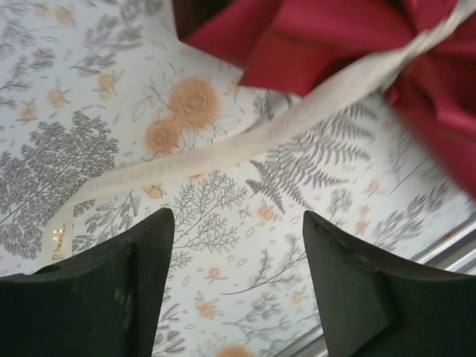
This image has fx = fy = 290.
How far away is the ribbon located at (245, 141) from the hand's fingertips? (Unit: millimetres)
~131 millimetres
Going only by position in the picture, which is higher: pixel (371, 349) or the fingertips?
the fingertips
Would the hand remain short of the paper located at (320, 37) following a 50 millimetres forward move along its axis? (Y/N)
Y
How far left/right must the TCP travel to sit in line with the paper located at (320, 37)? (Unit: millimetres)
52 millimetres right
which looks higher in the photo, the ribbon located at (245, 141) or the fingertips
the ribbon located at (245, 141)
